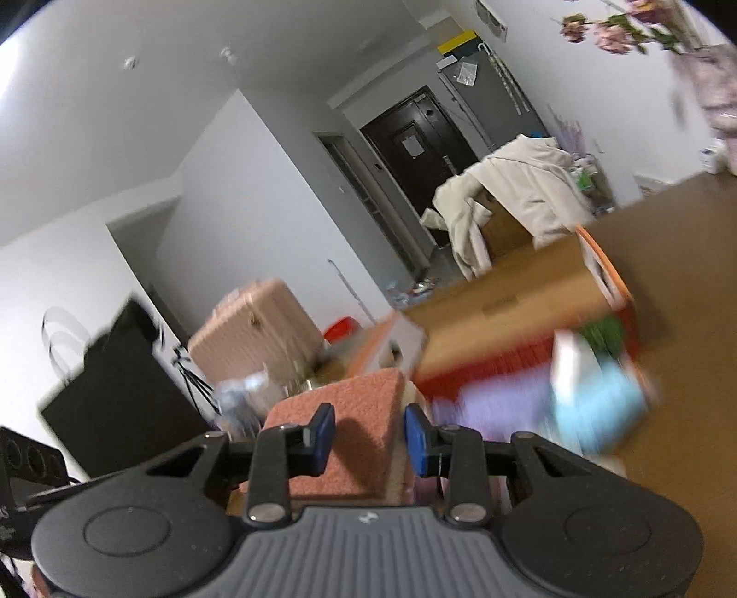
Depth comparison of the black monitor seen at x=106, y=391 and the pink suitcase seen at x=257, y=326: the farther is the pink suitcase.
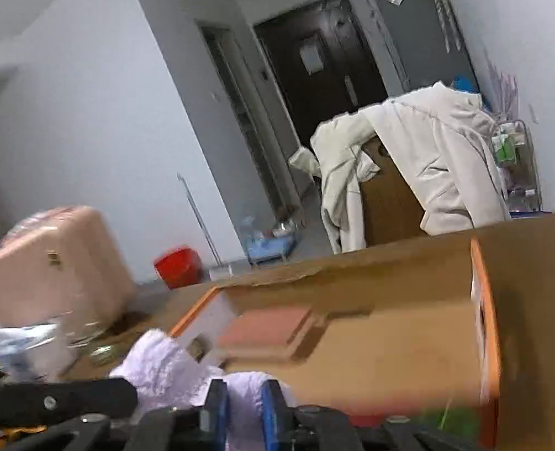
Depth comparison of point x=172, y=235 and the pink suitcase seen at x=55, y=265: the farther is point x=172, y=235.
